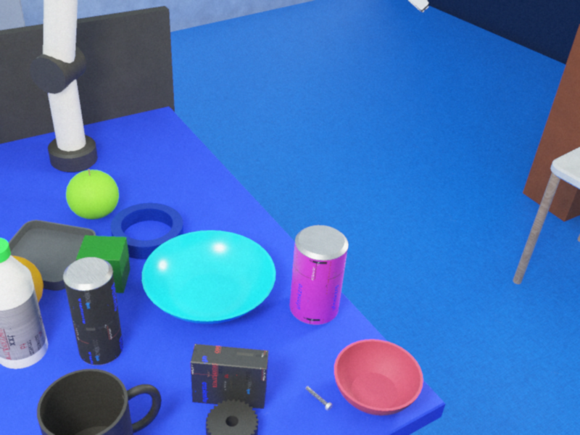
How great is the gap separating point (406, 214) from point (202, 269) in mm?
1603

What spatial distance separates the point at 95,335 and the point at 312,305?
26.8 centimetres

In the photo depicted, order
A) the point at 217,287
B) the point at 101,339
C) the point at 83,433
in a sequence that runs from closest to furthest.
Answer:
the point at 83,433 < the point at 101,339 < the point at 217,287

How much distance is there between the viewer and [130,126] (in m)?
1.24

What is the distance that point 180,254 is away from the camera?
3.058 feet

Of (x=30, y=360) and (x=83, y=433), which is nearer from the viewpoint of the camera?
(x=83, y=433)

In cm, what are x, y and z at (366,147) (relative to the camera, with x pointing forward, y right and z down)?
(279.4, 32.4, -29.7)

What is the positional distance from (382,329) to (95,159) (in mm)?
1129

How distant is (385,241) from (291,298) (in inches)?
57.92

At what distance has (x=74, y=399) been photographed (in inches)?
27.04

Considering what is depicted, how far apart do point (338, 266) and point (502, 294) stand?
1467mm

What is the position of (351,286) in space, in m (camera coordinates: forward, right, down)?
(2.115, 0.199, 0.220)

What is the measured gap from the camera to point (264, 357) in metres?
0.73

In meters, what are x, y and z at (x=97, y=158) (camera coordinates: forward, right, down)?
(1.142, -0.333, -0.102)

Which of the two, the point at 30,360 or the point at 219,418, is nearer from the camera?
the point at 219,418

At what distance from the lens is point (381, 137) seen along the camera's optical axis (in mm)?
2869

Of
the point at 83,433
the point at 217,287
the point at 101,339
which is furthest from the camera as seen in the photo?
the point at 217,287

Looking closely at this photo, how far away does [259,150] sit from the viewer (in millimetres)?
2726

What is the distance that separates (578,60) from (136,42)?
1618 millimetres

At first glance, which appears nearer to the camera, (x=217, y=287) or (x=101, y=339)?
(x=101, y=339)

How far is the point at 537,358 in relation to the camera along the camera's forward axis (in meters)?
1.92

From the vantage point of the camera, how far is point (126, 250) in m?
0.90

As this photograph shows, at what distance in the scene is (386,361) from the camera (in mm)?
809
